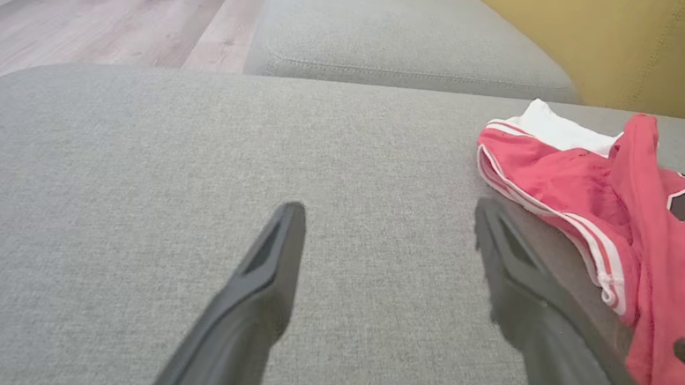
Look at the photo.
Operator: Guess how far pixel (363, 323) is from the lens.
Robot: ~228 mm
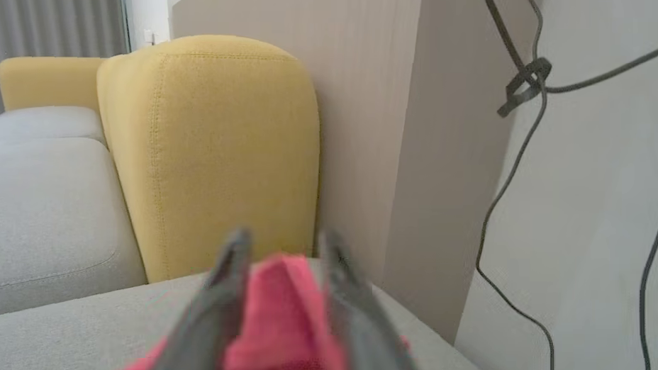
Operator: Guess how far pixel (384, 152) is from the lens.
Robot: ~531 mm
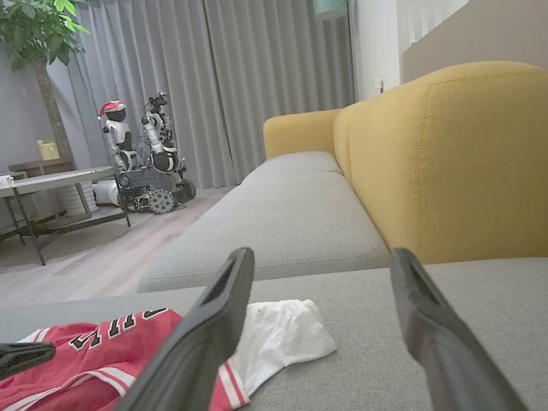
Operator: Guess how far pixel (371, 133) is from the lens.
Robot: ~964 mm
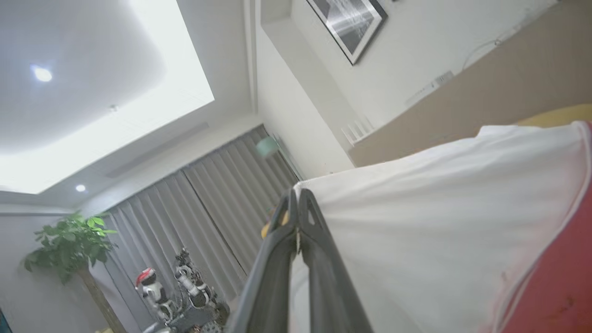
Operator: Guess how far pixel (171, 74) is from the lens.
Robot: ~2137 mm
